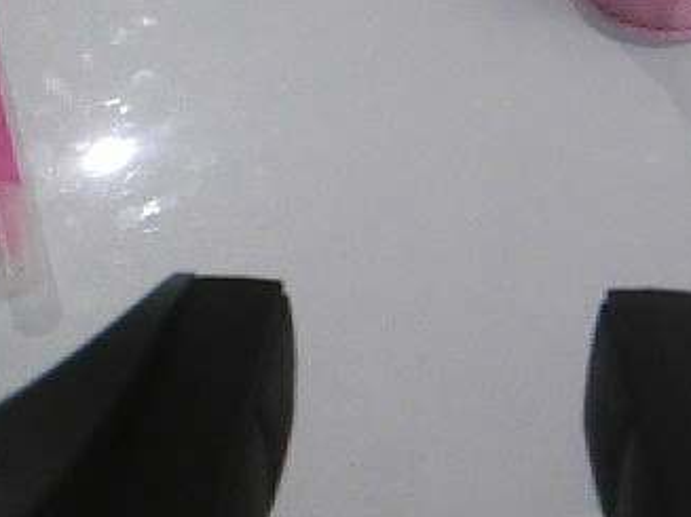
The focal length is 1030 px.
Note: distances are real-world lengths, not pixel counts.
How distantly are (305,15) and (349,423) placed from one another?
6.09 inches

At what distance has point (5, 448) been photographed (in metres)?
0.086

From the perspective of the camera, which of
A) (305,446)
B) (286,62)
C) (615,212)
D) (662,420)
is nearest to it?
(662,420)

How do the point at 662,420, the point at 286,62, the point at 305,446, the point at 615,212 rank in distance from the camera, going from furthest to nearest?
the point at 286,62, the point at 615,212, the point at 305,446, the point at 662,420

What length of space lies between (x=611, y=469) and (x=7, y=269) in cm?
29.0

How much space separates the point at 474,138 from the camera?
14.46 inches

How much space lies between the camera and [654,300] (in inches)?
4.38

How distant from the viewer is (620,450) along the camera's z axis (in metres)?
0.100

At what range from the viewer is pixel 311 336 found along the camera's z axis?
344 millimetres

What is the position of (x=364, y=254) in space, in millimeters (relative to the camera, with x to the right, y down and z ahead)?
(6, -1, 354)

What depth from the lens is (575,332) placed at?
33.9cm

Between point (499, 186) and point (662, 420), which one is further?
point (499, 186)

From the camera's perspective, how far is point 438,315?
0.344m

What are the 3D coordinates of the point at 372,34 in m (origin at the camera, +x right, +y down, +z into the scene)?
(0.010, -0.084, 0.386)

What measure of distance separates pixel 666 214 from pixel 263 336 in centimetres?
27.3

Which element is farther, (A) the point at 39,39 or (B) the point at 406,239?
(A) the point at 39,39

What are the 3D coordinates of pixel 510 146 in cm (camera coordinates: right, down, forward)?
(5.9, -3.9, 36.6)

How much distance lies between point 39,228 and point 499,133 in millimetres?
161

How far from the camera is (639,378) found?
9.9 centimetres

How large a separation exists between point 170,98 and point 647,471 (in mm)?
315

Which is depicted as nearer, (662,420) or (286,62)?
(662,420)

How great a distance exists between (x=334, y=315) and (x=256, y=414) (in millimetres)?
247

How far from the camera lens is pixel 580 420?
1.080 feet
